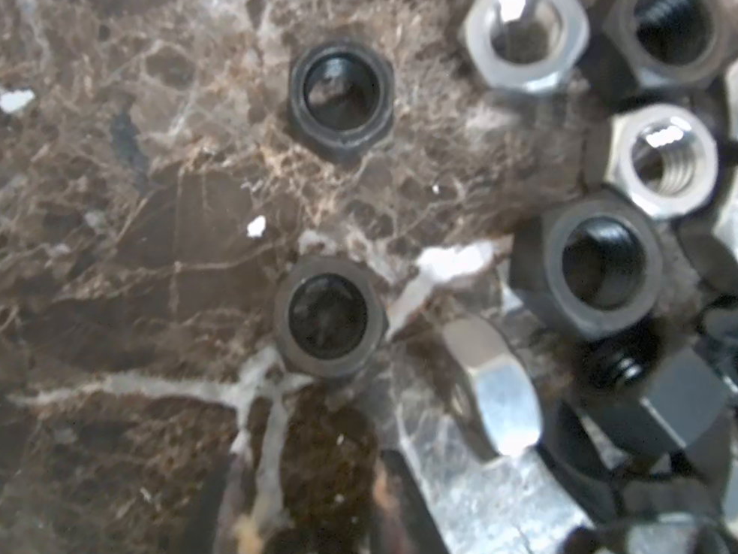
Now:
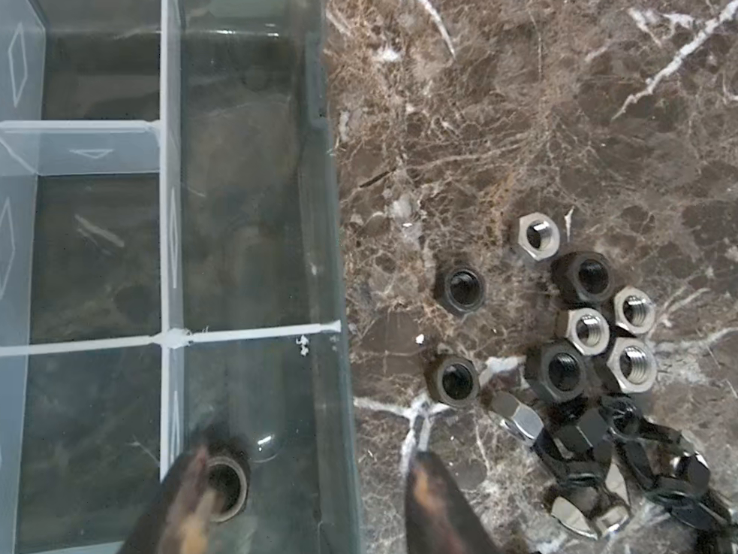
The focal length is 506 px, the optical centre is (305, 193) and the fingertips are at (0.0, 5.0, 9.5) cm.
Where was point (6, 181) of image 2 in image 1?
out of view
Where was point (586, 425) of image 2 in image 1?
[668, 391]
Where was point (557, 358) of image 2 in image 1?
[586, 231]
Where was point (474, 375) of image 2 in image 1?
[377, 297]
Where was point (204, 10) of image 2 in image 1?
out of view
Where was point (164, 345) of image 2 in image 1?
out of view
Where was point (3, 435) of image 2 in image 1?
out of view
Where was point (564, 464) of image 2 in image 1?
[612, 487]
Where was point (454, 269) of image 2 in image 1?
[316, 58]
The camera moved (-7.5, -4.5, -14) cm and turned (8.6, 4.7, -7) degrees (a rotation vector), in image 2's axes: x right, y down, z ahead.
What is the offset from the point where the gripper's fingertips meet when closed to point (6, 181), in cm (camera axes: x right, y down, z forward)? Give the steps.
Match in image 1: out of view, so can't triangulate
Estimated depth ≈ 19.4 cm
Right of the camera = (x − centre x) × depth ÷ focal length = (6 − 305) × 19.4 ÷ 506 = -11.5 cm
Down from the camera = (y − centre y) × depth ÷ focal length = (181 − 193) × 19.4 ÷ 506 = -0.5 cm
Offset = (right, down, depth) − fingertips = (-11.5, -0.5, 19.4) − (0.0, 5.0, 9.5) = (-11.5, -5.5, 9.9) cm
Between the fingers? no
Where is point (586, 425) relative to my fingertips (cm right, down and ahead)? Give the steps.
Match in image 1: (668, 391)
Lens distortion: small, but non-square pixels can throw off triangulation
Estimated depth ≈ 22.3 cm
Right of the camera ≈ 12.4 cm
Down from the camera ≈ 9.6 cm
Offset = (right, down, depth) − fingertips = (12.4, 9.6, 22.3) − (0.0, 5.0, 9.5) = (12.4, 4.6, 12.8) cm
Between the fingers? no
